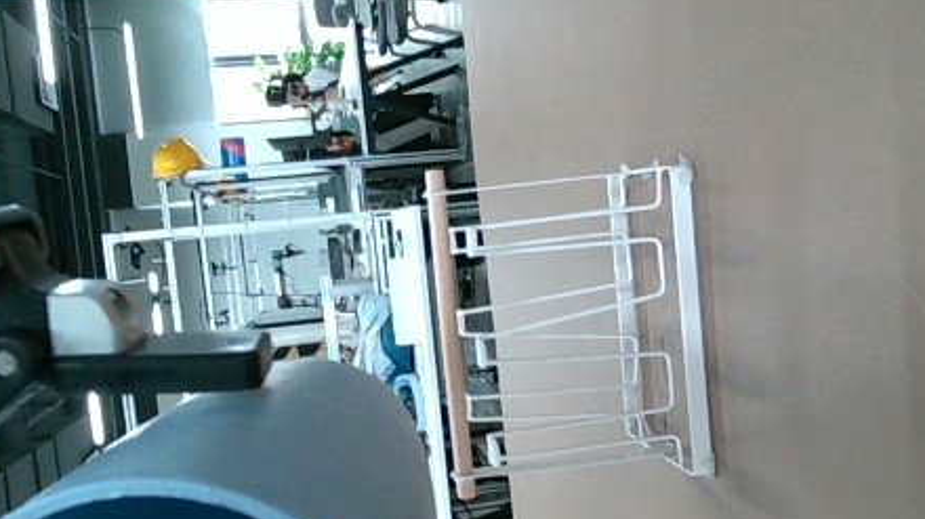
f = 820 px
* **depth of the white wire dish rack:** 0.867 meters
